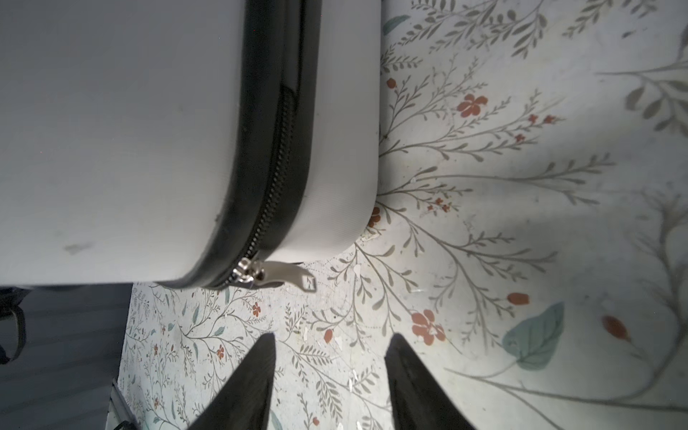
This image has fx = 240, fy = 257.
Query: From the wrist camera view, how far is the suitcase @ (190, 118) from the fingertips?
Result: 0.088 meters
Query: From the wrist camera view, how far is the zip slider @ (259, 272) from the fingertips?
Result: 0.040 meters
